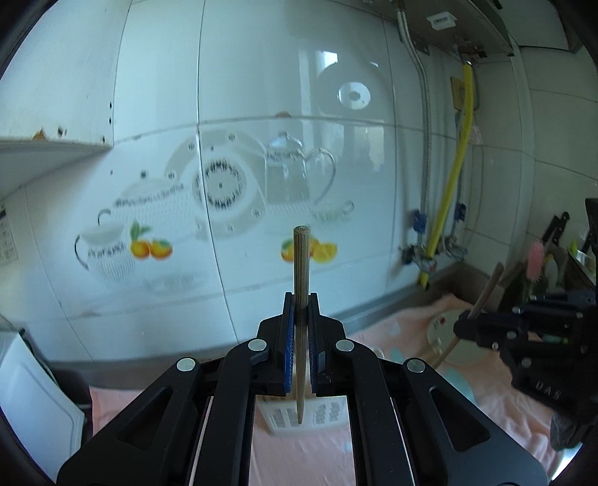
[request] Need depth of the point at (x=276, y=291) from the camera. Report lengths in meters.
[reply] The camera is 0.376 m from the point at (x=276, y=291).
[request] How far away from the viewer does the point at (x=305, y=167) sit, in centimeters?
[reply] Roughly 32.6 cm from the viewpoint.
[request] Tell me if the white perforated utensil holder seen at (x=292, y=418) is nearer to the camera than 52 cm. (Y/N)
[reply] Y.
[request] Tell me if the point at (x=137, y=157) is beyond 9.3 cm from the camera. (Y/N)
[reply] Y.
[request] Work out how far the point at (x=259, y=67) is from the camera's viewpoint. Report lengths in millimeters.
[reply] 248 mm.
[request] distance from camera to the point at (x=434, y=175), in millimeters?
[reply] The point at (x=434, y=175) sits about 436 mm away.
